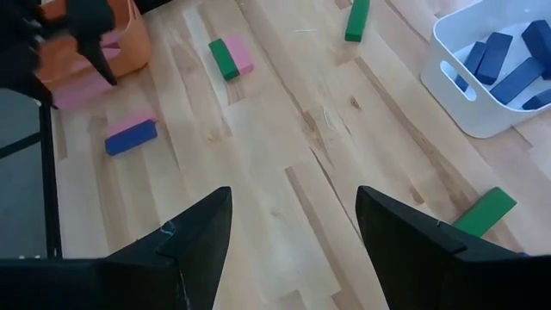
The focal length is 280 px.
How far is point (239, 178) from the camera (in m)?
0.371
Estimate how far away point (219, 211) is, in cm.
8.4
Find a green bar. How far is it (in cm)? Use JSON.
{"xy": [356, 21], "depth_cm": 42.1}
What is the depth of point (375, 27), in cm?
42.9
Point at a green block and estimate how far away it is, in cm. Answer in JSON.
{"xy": [494, 205], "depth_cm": 29.6}
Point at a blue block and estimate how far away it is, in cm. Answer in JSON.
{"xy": [140, 133], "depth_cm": 41.2}
